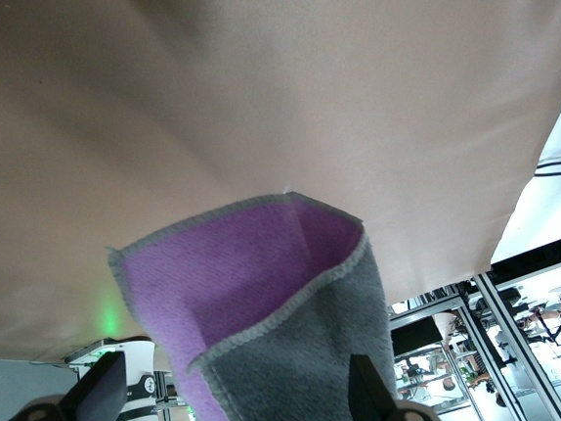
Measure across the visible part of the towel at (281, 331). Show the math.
Physical size: about 11.3 cm
Endpoints: (174, 375), (382, 290)
Size in pixels = sqrt((382 - 174)^2 + (375 - 290)^2) = 225 px
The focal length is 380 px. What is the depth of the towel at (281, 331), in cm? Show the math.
Distance = focal length * physical size / size in pixels = 380 * 11.3 / 225 = 19.1 cm
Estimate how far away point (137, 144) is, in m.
0.392
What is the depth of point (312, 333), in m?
0.180
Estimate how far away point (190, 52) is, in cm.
32.0
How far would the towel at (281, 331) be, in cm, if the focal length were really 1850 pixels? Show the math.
Distance = focal length * physical size / size in pixels = 1850 * 11.3 / 225 = 92.9 cm
